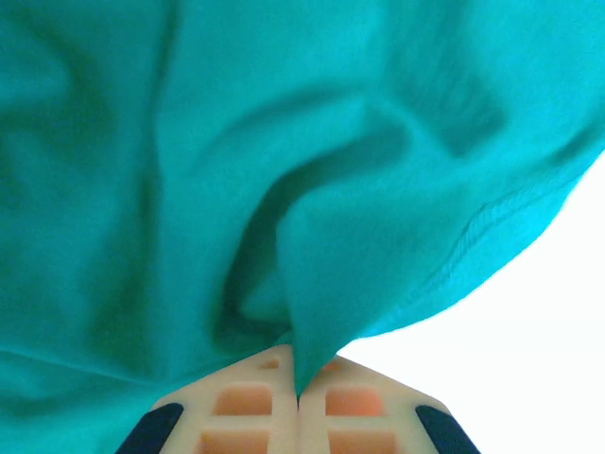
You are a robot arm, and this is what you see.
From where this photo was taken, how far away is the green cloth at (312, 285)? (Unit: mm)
Its depth is about 104 millimeters.
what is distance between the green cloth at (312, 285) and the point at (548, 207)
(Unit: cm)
Close to 8.1 centimeters.
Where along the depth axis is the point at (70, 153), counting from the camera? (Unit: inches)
Looks like 4.2 inches.
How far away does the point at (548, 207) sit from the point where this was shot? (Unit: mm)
Maybe 118 millimeters.
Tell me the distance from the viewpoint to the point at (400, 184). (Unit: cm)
10.6 centimeters.
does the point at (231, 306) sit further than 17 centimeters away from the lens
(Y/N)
N
